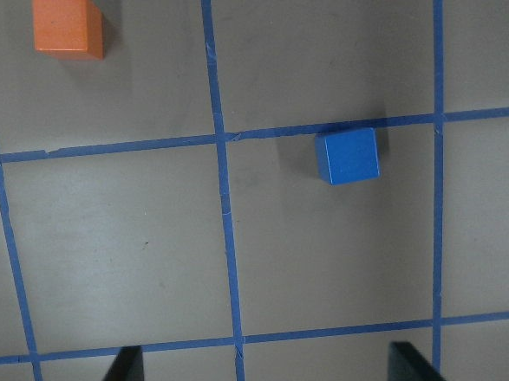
gripper aim correction toward the blue block seen at 348,153 - right: 9.9 cm, up: 8.4 cm
fingertips to the blue block seen at 348,153 along approach axis - 24.3 cm
